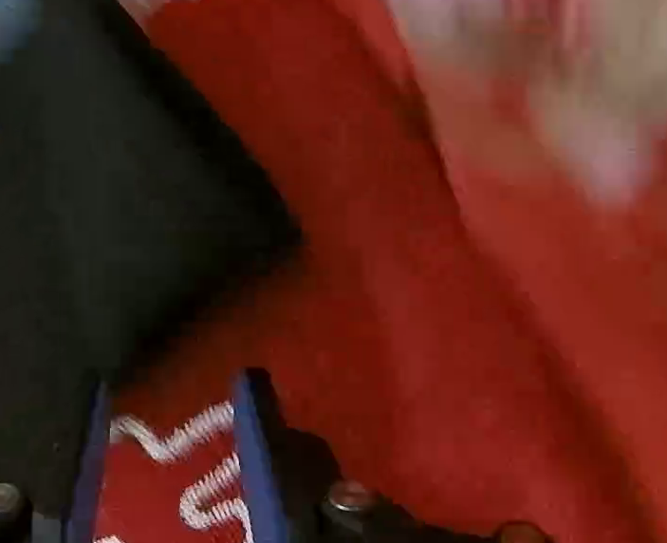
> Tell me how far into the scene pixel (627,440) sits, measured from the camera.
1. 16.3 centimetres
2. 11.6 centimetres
2
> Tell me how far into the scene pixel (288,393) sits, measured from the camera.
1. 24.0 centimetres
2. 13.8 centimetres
2
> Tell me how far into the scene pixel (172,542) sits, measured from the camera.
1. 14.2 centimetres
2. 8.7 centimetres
1
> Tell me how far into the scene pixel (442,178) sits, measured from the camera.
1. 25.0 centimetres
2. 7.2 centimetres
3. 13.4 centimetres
3
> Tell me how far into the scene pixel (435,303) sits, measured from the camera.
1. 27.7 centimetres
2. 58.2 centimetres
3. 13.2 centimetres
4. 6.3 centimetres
3
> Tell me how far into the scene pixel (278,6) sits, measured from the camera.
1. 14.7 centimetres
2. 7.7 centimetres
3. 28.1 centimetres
1
